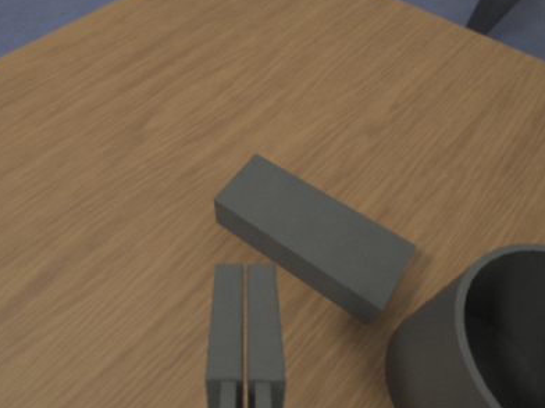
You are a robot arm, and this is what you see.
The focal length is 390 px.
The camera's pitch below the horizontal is 59°.
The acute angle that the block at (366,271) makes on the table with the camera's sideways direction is 34°.
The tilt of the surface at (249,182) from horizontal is 0°.
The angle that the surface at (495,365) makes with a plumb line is 90°.
